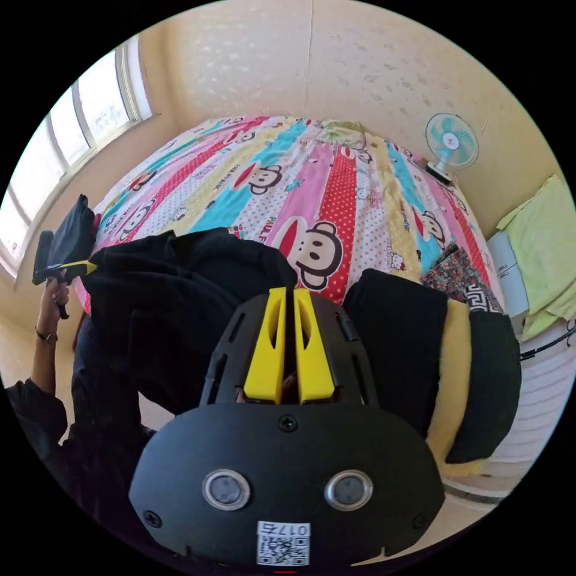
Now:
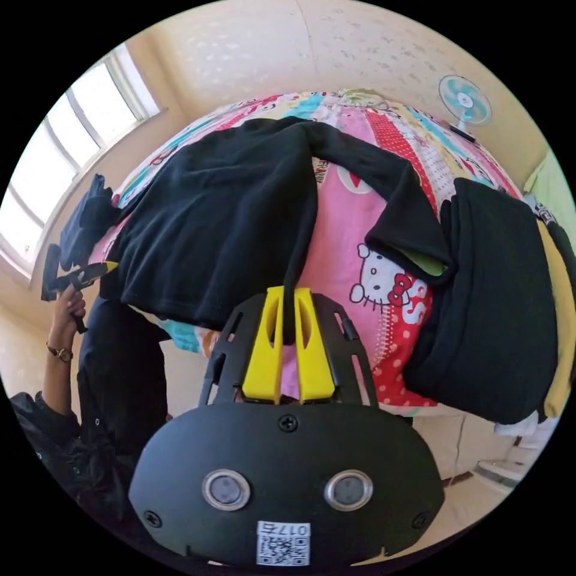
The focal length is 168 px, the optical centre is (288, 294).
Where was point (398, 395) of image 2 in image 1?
hidden
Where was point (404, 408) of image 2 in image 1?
hidden
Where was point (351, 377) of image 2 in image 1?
on the gripper
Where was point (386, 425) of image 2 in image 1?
on the gripper
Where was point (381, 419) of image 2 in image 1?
on the gripper
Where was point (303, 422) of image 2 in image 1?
on the gripper
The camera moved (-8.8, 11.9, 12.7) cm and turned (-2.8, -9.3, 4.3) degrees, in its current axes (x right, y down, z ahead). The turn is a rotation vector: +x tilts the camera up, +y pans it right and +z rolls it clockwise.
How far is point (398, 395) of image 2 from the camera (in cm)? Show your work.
Match in image 1: hidden, so can't triangulate
Estimated depth ≈ 14.4 cm
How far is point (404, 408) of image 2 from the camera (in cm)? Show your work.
Match in image 1: hidden, so can't triangulate
Estimated depth ≈ 14.3 cm
